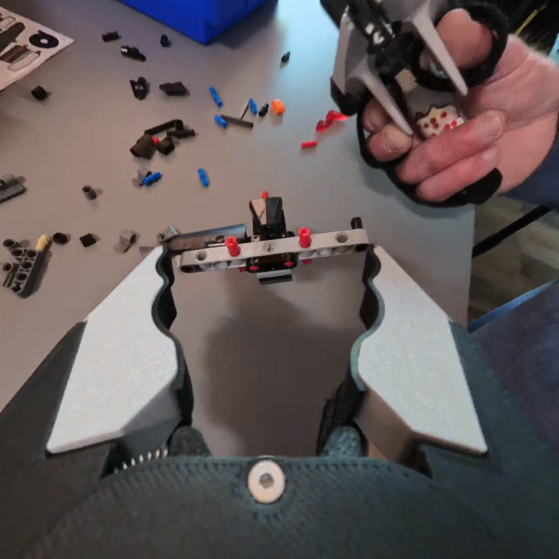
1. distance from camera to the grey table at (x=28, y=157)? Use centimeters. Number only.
22
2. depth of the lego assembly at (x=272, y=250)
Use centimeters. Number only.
13
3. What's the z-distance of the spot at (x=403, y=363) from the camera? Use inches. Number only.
3
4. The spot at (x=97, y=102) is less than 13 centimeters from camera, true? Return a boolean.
false
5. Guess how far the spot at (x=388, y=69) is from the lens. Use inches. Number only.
5
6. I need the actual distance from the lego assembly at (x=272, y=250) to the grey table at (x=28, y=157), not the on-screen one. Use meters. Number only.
0.22
